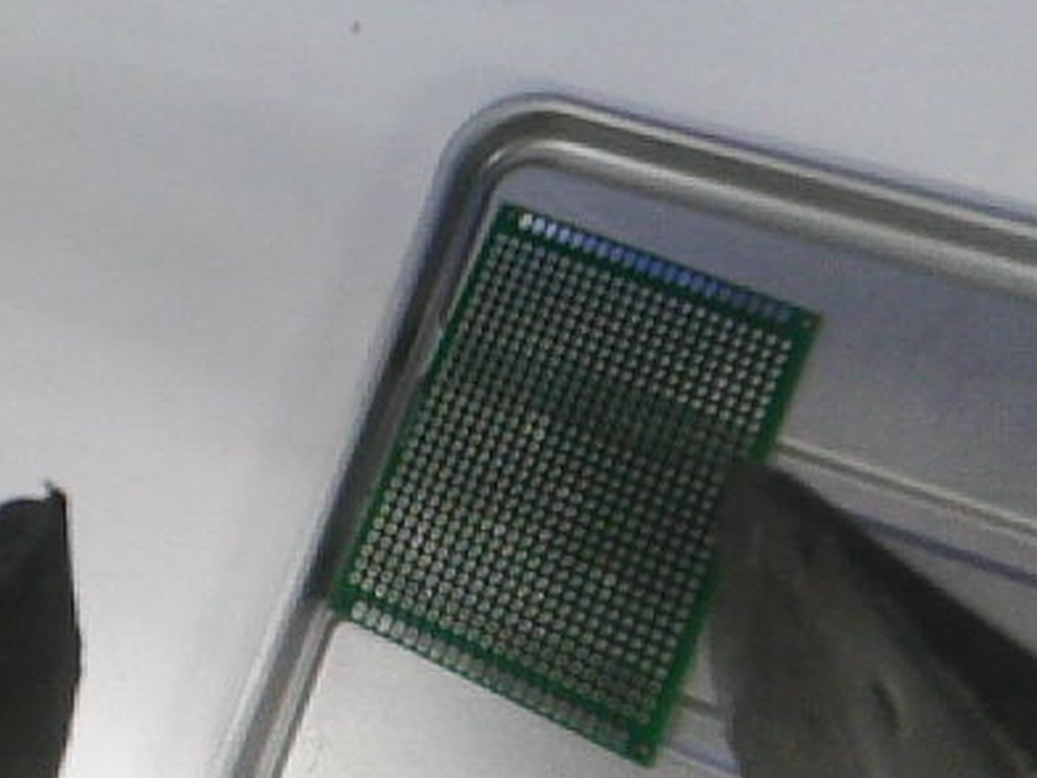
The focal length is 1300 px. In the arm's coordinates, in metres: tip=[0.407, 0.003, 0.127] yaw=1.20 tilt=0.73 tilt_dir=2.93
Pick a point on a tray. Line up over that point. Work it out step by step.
Tray: at (1006, 400)
Going straight down, the gripper lands at: (497, 642)
Error right in the picture ≈ 0.087 m
Error up in the picture ≈ 0.037 m
Picture right, in the arm's axes = (cos(yaw), sin(yaw)) = (cos(1.20), sin(1.20)) = (0.362, 0.932)
Picture up, in the arm's axes = (-sin(yaw), cos(yaw)) = (-0.932, 0.362)
Move = error right × picture right + error up × picture up = 0.087 × (0.362, 0.932) + 0.037 × (-0.932, 0.362) = (-0.003, 0.094) m
Target = tip + move = (0.407, 0.003) + (-0.003, 0.094) = (0.404, 0.097) m
Distance to move = √((-0.003)² + 0.094²) = 0.094 m
Lined up to begin with (within 0.02 m)? 0.094 ≥ 0.02, so no
